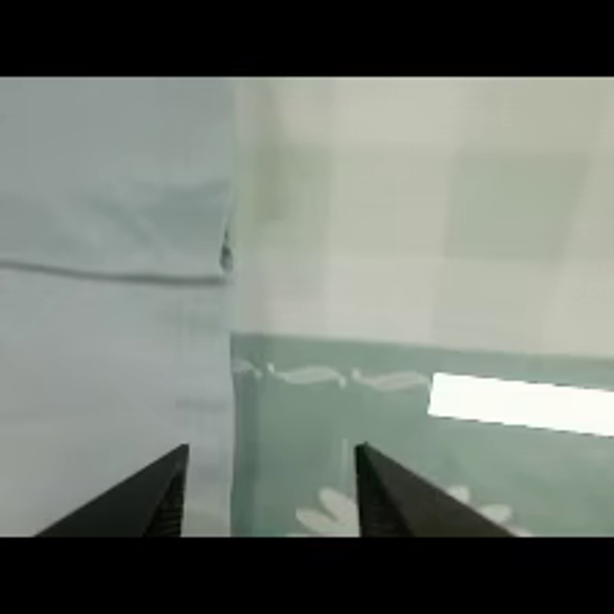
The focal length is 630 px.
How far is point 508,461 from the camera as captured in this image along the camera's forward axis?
0.284 meters

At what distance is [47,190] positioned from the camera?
24.3cm

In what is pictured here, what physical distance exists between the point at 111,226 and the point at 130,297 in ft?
0.108

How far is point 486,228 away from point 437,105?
0.048 m

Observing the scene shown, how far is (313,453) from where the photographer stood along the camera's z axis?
301mm

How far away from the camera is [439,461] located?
0.953 feet

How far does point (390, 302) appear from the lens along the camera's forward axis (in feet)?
0.809

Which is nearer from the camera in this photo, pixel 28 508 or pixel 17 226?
pixel 17 226

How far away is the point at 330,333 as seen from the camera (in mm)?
259

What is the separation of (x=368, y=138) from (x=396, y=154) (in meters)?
0.011

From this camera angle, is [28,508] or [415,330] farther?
[28,508]

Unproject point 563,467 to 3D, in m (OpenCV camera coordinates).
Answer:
(0.133, 0.056, 0.282)

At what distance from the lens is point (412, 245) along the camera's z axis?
232 millimetres

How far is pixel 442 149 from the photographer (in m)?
0.210

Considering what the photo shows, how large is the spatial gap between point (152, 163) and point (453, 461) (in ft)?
0.610

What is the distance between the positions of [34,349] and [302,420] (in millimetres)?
129

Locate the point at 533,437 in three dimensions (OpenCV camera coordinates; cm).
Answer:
(11.6, 4.2, 27.4)

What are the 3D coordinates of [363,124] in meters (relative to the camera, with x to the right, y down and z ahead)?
(0.032, -0.072, 0.209)

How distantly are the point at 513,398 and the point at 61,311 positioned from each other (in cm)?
19.8

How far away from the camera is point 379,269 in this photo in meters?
0.240

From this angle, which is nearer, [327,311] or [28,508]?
[327,311]
